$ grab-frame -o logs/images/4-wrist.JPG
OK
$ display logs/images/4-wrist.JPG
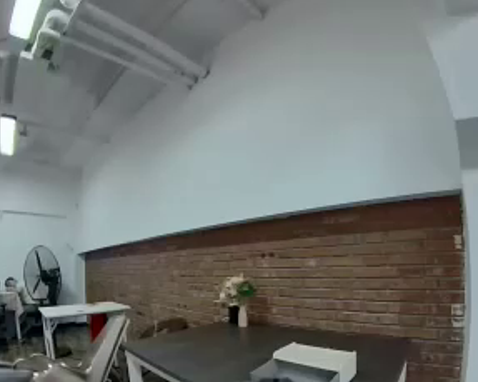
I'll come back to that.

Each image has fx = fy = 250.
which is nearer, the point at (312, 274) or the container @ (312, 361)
The container @ (312, 361)
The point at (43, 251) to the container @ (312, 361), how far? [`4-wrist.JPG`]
390.9 centimeters
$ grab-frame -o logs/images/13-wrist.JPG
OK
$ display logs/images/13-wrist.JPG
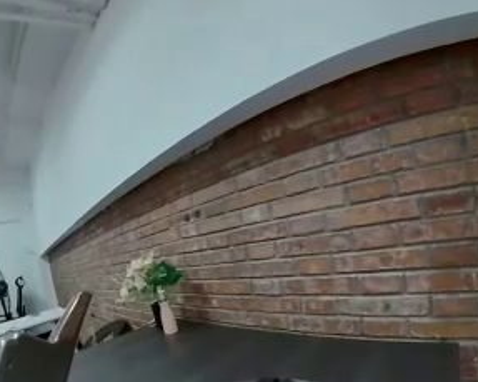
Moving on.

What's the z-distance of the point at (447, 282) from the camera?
41.8 centimeters
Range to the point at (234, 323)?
85.3 centimeters
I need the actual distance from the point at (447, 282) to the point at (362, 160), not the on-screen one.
35.3 centimeters
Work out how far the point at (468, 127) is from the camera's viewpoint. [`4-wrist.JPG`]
68.9 centimeters
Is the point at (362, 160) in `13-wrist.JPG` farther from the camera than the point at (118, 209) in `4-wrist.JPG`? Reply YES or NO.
NO
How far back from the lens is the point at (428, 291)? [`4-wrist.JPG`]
87.6 centimeters
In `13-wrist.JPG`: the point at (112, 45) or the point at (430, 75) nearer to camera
The point at (430, 75)
